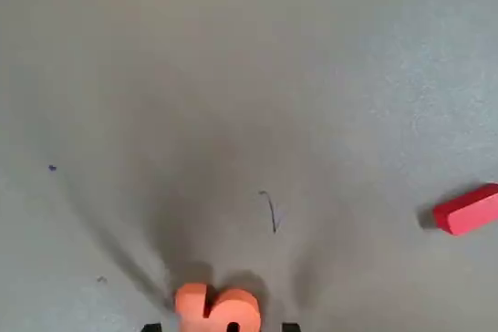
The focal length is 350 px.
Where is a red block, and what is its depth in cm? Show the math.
Location: (460, 215)
Edges: (470, 193), (484, 224)
Apparent size = sqrt((484 - 470)^2 + (224 - 193)^2) = 34 px
Actual size ≈ 1.5 cm
Depth = focal length * actual size / apparent size = 350 * 1.5 / 34 = 15.4 cm
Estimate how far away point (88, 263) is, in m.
0.164
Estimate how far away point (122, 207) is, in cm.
15.9
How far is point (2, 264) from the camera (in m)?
0.162
